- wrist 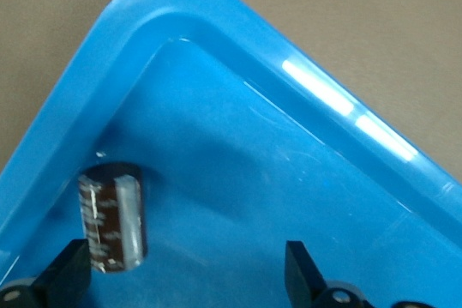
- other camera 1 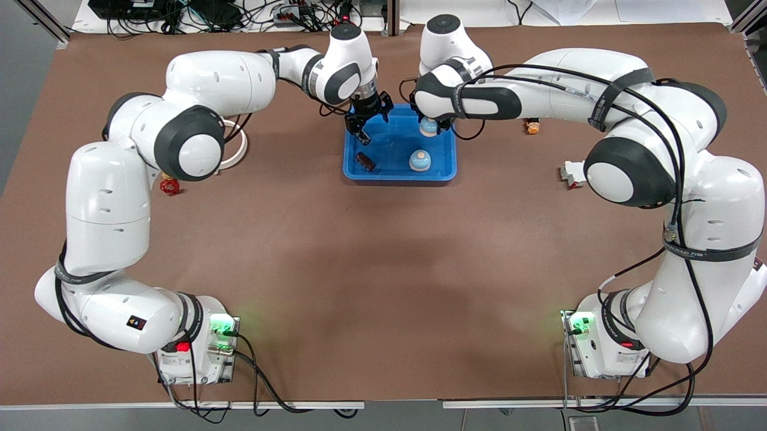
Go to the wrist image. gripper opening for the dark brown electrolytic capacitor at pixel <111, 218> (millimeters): 26
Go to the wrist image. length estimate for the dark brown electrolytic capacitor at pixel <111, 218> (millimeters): 50
